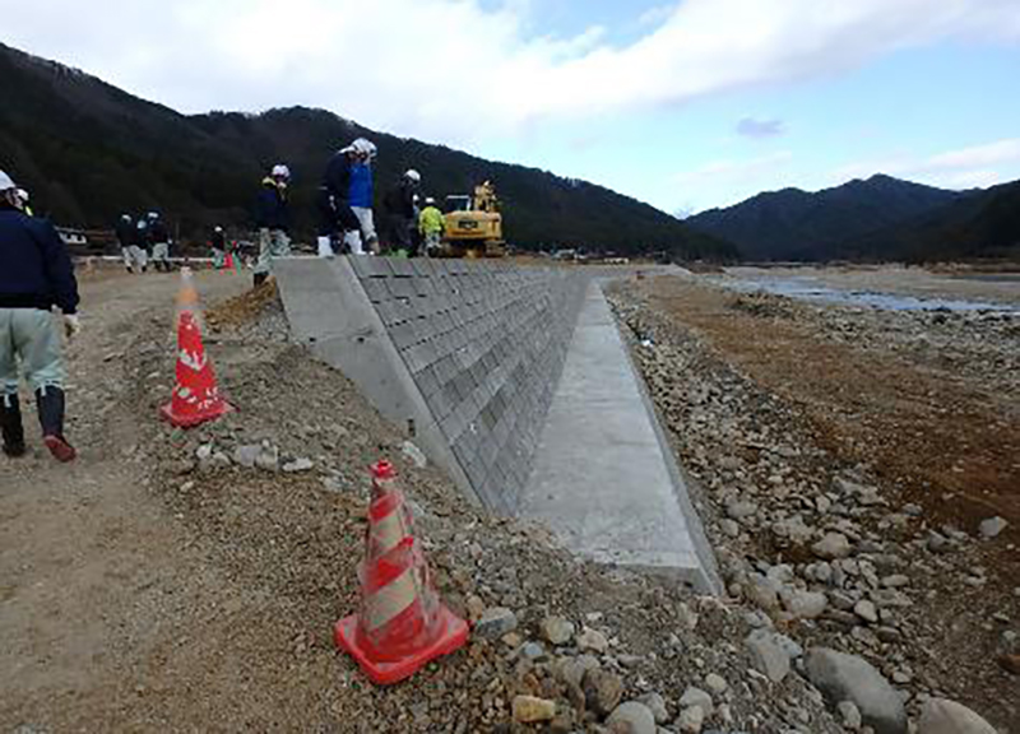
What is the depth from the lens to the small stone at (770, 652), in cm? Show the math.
Opposite edges: (751, 632), (787, 675)
Physical size parallel to the image plane ≈ 27.1 cm
Size in pixels = √((787 − 751)² + (675 − 632)²) = 56 px
Focal length ≈ 660 px
Distance from the camera = focal length × physical size / size in pixels = 660 × 27.1 / 56 = 319.4 cm
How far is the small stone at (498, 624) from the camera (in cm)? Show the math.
Opposite edges: (474, 624), (517, 623)
Physical size parallel to the image plane ≈ 18.1 cm
Size in pixels = √((517 − 474)² + (624 − 623)²) = 43 px
Distance from the camera = focal length × physical size / size in pixels = 660 × 18.1 / 43 = 277.8 cm
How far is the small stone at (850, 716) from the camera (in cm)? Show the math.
Opposite edges: (844, 700), (856, 731)
Physical size parallel to the image plane ≈ 16.0 cm
Size in pixels = √((856 − 844)² + (731 − 700)²) = 33 px
Distance from the camera = focal length × physical size / size in pixels = 660 × 16.0 / 33 = 320.0 cm
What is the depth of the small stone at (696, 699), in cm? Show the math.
Opposite edges: (680, 697), (714, 709)
Physical size parallel to the image plane ≈ 14.5 cm
Size in pixels = √((714 − 680)² + (709 − 697)²) = 36 px
Distance from the camera = focal length × physical size / size in pixels = 660 × 14.5 / 36 = 265.8 cm
